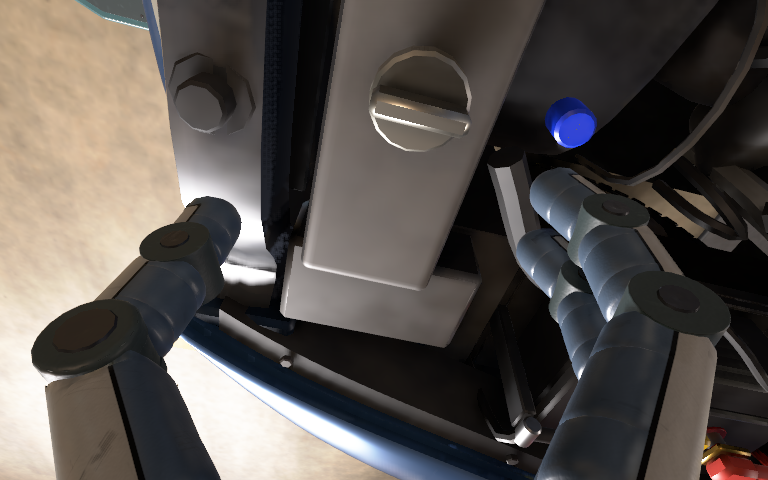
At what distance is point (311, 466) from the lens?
2738mm

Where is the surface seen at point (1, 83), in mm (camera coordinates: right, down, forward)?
(-1198, -490, 1313)

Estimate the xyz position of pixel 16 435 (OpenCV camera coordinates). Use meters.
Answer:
(-2.328, 1.238, 2.654)

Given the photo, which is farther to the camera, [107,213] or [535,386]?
[107,213]

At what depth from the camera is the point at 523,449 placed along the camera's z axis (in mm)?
454

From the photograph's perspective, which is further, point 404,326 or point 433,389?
point 433,389

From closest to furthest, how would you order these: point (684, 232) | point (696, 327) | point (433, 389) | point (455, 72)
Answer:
point (696, 327) → point (455, 72) → point (433, 389) → point (684, 232)

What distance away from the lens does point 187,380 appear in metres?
2.222

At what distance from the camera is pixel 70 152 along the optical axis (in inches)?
56.96

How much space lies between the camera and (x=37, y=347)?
2.82 inches

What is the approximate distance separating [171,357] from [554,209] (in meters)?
2.371

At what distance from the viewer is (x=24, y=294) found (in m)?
1.880

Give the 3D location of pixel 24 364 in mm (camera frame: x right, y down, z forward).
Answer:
(-1884, 653, 2197)

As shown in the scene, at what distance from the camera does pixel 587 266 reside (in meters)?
0.087

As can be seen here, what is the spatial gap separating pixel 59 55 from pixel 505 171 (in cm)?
153.2

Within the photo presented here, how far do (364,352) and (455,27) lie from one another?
0.347 metres

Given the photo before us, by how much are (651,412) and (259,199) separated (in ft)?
0.841

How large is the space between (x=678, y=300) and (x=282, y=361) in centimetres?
40.4

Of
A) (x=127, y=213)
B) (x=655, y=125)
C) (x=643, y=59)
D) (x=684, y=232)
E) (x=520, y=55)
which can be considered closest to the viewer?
(x=520, y=55)

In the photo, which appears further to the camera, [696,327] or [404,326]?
[404,326]

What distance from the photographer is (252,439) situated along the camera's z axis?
8.406 feet

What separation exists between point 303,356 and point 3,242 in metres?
1.945

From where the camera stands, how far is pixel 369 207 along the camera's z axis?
0.278 metres
